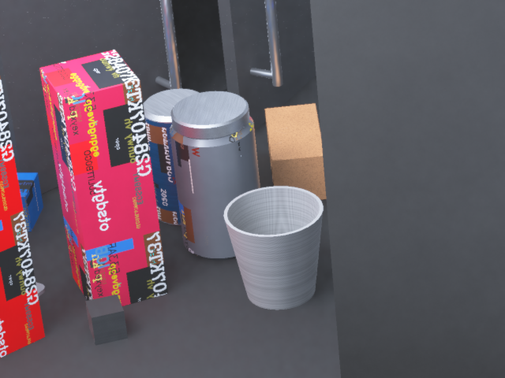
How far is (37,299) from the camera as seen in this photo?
1.721m

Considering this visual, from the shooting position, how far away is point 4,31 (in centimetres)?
187.0

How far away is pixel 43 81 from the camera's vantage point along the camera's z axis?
1716 mm

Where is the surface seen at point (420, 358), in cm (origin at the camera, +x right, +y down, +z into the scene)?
(12.9, 13.1, 149.4)

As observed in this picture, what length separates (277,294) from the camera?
68.34 inches

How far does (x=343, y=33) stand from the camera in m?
1.363

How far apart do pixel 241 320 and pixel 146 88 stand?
1.212 ft

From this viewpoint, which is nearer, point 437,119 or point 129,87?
point 437,119

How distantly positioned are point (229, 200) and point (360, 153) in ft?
1.306

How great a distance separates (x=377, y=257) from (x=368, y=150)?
92mm

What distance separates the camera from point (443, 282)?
4.781 feet

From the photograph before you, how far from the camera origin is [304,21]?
210.2 centimetres

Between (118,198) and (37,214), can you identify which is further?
(37,214)

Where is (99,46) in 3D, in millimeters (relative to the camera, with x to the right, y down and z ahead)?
(-154, -144, 1955)

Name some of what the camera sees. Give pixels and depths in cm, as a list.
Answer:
- cube (106, 320): 171.4 cm
- box (296, 148): 190.4 cm

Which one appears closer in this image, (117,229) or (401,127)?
(401,127)

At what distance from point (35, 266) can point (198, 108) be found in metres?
0.225

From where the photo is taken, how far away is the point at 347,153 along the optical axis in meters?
1.411
